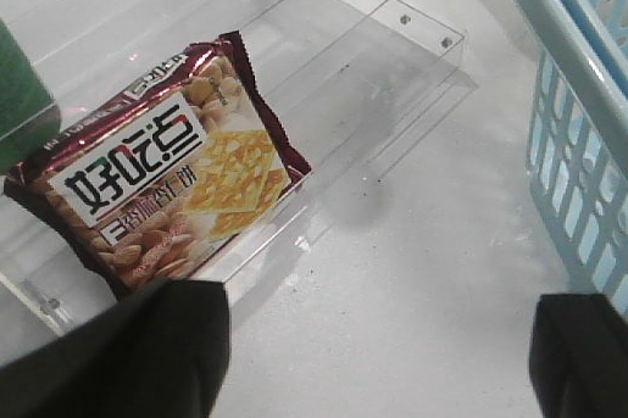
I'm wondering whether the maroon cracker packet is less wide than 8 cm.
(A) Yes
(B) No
B
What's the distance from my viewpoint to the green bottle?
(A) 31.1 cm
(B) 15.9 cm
A
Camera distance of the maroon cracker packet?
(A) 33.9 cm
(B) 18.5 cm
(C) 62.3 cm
A
